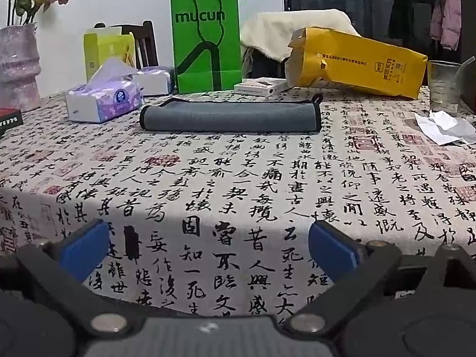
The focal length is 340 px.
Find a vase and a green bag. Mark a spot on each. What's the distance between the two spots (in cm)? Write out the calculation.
Vase: pixel (16, 42), depth ≈ 73.9 cm
Green bag: pixel (205, 18), depth ≈ 80.6 cm
Offset across the image ≈ 49.1 cm
Depth offset = 80.6 - 73.9 = 6.7 cm
Straight-line distance = sqrt(offset across the image^2 + depth offset^2) = sqrt(49.1^2 + 6.7^2) = 49.6 cm
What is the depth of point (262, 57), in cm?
165.0
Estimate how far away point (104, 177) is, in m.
0.386
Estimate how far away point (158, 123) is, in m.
0.542
